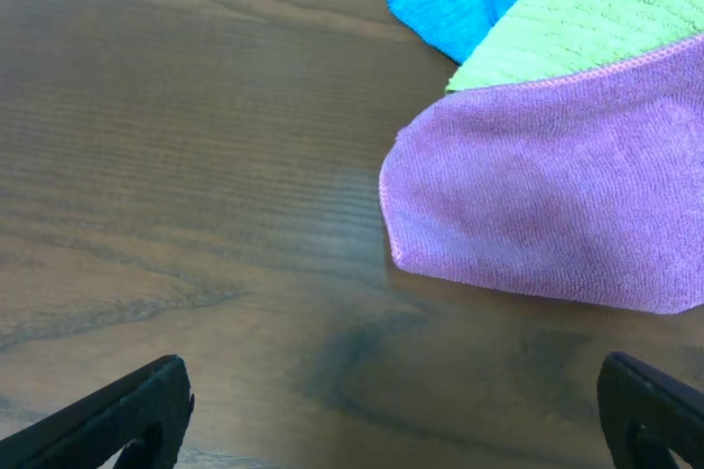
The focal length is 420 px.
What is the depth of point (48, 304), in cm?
17.3
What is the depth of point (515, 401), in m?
0.18
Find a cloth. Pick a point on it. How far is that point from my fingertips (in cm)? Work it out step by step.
Where the fingertips would meet: pixel (386, 387), depth: about 9.5 cm
Cloth: pixel (597, 186), depth: about 19.4 cm
Forward = object depth - fingertip depth = 19.4 - 9.5 = 9.9 cm
Right of the fingertips: about 9.7 cm
Down from the fingertips: about -5.6 cm
Total distance = sqrt(forward^2 + right^2 + down^2) = sqrt(9.9^2 + 9.7^2 + (-5.6)^2) = 14.9 cm
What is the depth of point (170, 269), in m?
0.18
